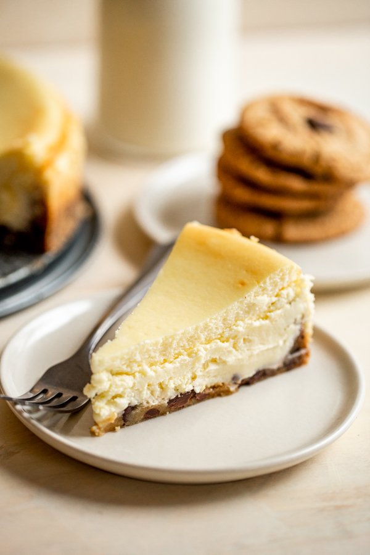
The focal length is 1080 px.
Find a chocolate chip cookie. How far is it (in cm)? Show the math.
Pixel: (292, 224)
Edge pixels: (218, 222), (361, 221)
Apparent size = sqrt((361 - 218)^2 + (222 - 221)^2) = 143 px
True size ≈ 7.5 cm
Depth = focal length * true size / apparent size = 1080 * 7.5 / 143 = 56.6 cm
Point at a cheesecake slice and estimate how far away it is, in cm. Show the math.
Pixel: (203, 330)
Edge pixels: (94, 407), (295, 265)
Apparent size = sqrt((295 - 94)^2 + (407 - 265)^2) = 246 px
True size ≈ 10.3 cm
Depth = focal length * true size / apparent size = 1080 * 10.3 / 246 = 45.2 cm
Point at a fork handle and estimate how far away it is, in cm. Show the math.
Pixel: (127, 297)
Edge pixels: (83, 351), (172, 243)
Apparent size = sqrt((172 - 83)^2 + (351 - 243)^2) = 140 px
True size ≈ 6.4 cm
Depth = focal length * true size / apparent size = 1080 * 6.4 / 140 = 49.4 cm
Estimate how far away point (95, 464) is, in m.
0.41
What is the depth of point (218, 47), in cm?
65.1
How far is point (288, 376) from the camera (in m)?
0.47
